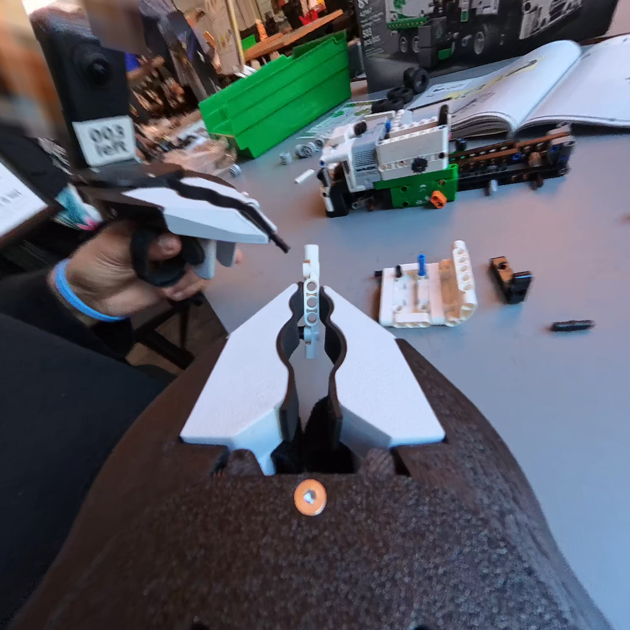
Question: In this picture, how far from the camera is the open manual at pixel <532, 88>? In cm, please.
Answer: 28.5 centimetres

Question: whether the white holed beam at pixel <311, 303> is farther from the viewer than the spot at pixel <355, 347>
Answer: yes

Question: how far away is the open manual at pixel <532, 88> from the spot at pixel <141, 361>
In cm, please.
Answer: 142.1 centimetres

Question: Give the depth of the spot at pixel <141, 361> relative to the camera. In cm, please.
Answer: 117.9 centimetres

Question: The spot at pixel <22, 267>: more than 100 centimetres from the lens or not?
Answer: no

